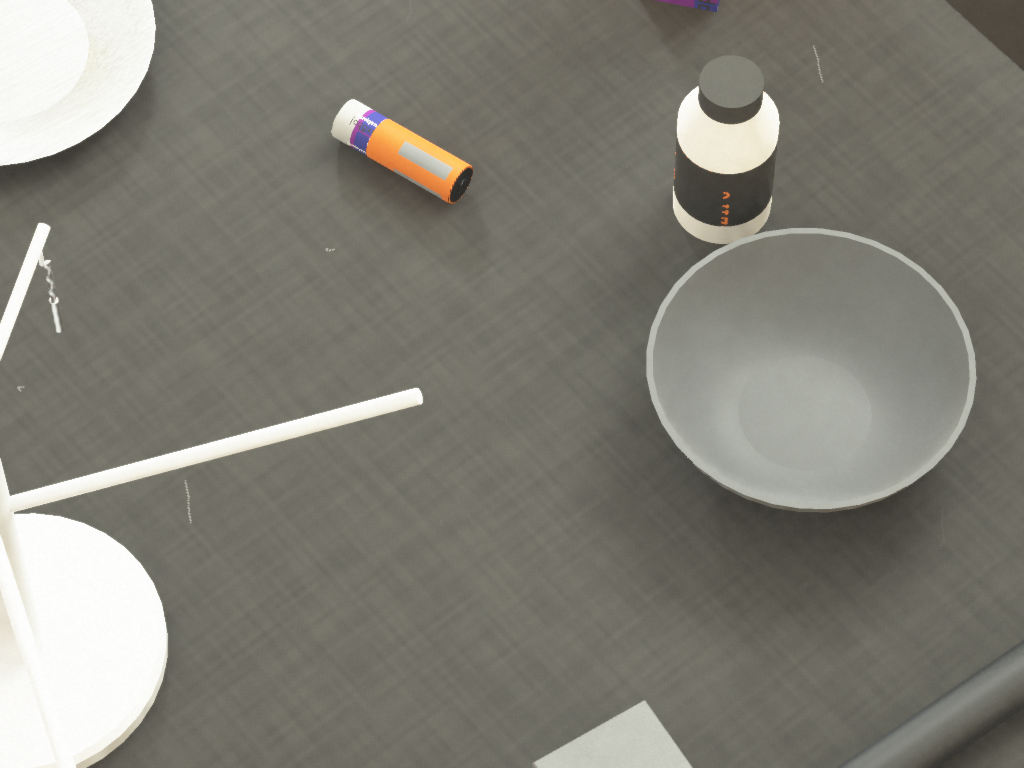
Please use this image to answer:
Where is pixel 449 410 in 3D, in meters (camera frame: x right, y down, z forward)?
(-0.029, 0.012, 1.700)

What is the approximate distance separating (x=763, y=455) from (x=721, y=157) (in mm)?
140

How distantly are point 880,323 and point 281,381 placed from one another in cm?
28.2

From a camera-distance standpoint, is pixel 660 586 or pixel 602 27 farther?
pixel 602 27

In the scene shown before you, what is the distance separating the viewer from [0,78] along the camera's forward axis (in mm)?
1795

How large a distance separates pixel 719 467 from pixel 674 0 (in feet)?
0.914

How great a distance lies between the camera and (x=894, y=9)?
71.64 inches

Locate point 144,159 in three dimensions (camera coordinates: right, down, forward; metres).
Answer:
(-0.179, -0.110, 1.774)

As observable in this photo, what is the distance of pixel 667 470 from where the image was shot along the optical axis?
5.520ft

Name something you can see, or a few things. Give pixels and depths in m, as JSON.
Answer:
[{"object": "bowl", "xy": [810, 369], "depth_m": 1.706}]

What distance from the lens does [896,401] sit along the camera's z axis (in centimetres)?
169.3

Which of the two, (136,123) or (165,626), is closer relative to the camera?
(165,626)

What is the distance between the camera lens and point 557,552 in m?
1.660

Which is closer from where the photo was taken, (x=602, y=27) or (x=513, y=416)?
(x=513, y=416)

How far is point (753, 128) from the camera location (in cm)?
168.3

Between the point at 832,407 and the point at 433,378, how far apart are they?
187 mm

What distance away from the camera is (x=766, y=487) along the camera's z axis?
65.56 inches

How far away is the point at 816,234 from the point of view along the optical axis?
1.695 metres
